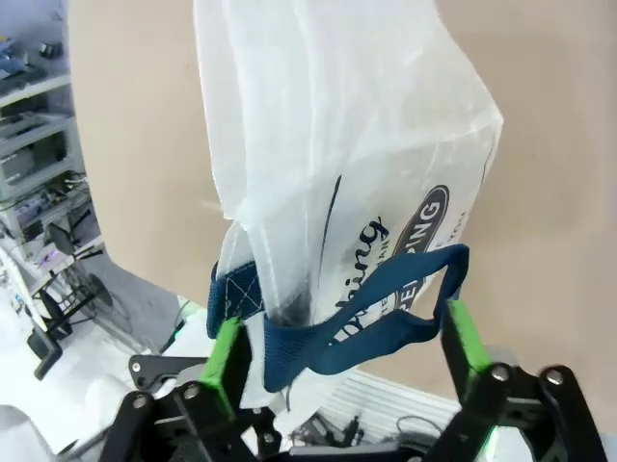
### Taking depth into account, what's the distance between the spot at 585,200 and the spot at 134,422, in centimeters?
About 38.9 centimeters.

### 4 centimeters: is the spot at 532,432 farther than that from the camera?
Yes.

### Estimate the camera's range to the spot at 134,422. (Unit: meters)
About 0.081 meters.

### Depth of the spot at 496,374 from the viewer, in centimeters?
About 8.9 centimeters.

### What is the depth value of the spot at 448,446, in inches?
About 2.7 inches.

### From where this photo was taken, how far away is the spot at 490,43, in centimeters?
About 25.3 centimeters.

